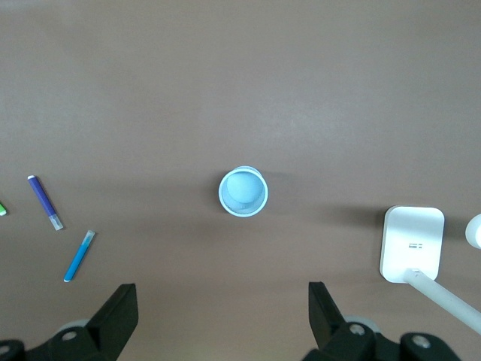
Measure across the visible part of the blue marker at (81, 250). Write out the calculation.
Actual size ≈ 13.0 cm
Opposite edges: (66, 281), (92, 231)
Size in pixels = √((92 - 66)² + (281 - 231)²) = 56 px
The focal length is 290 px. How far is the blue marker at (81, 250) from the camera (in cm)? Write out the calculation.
Distance from the camera = focal length · actual size / size in pixels = 290 · 13.0 / 56 = 67.3 cm
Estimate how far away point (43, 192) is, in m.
0.638
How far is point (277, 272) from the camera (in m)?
0.644
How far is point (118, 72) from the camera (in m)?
0.605
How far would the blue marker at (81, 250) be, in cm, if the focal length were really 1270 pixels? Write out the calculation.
Distance from the camera = focal length · actual size / size in pixels = 1270 · 13.0 / 56 = 294.8 cm
